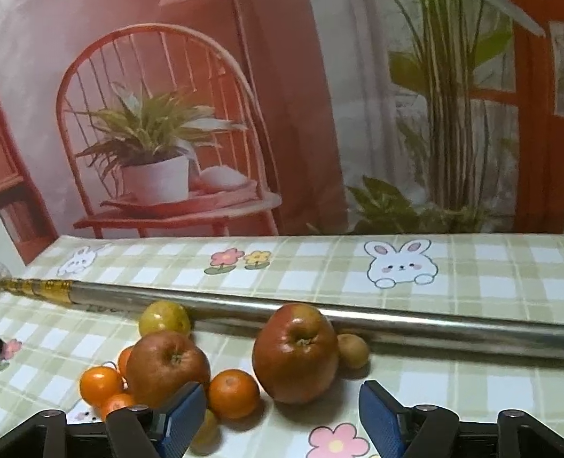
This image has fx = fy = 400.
### In this image, which is closer: the large red apple near [295, 360] or the long metal telescopic rod near [406, 320]?
large red apple

### Give me the depth of the smaller red apple near [166, 368]. [cm] No need to be exact. Digits only.
27

### What's the spatial distance between the small brown fruit near [353, 349] and the large red apple near [295, 360]? [cm] No need to be exact. Digits only.
6

### Range to the yellow-green fruit near [165, 318]? [cm] No need to be exact. Digits only.
34

### What's the distance from my viewpoint to the point at [291, 432]? [cm] No need to be exact. Digits only.
26

### Depth to the small brown fruit near [353, 349], please. [cm] No need to be exact. Digits only.
29

### Which is at a greater distance from the camera, the point at [111, 350] or the point at [122, 77]?
point at [122, 77]

